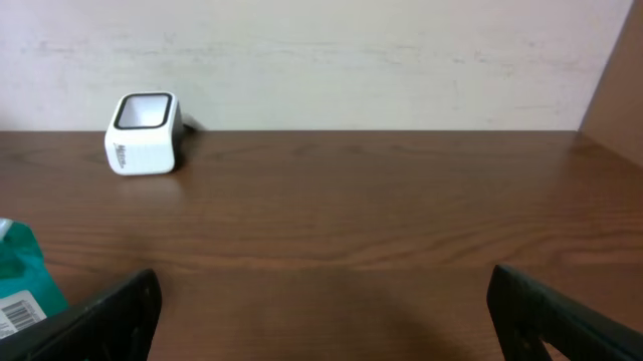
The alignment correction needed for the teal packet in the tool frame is 164 millimetres left and 69 millimetres down.
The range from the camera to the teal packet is 185 millimetres.
